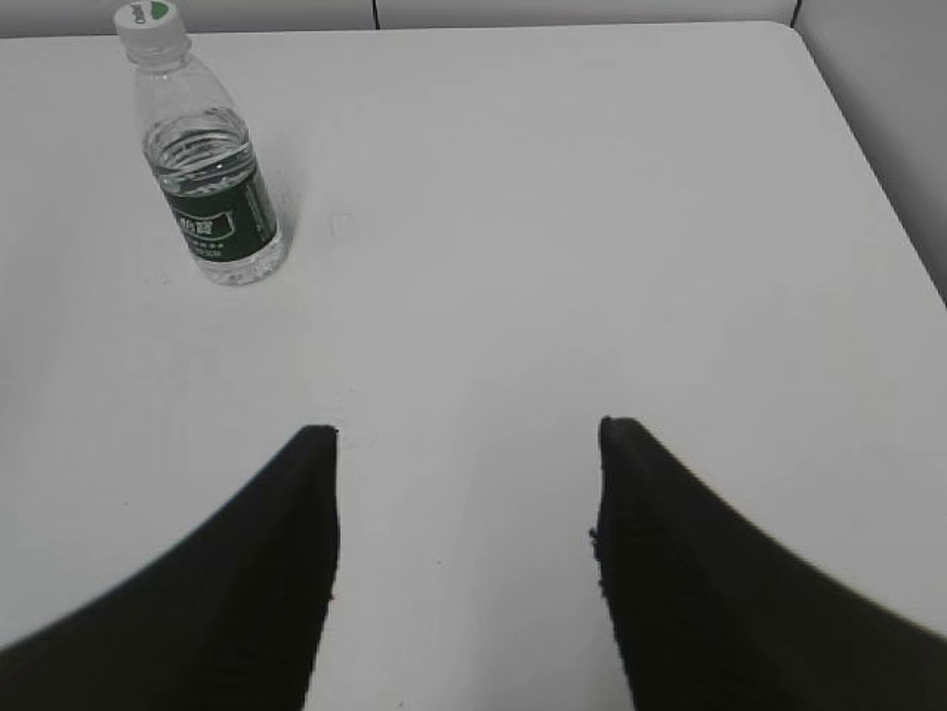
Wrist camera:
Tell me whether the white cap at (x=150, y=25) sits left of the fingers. Yes
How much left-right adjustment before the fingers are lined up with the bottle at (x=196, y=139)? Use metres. Probably 0.132 m left.
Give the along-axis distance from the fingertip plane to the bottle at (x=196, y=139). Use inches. 10.8 in.
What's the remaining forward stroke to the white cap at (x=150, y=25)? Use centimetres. About 25.9 cm, forward only.
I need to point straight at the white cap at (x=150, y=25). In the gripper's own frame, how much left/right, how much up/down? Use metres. The gripper should go 0.138 m left and 0.061 m up.
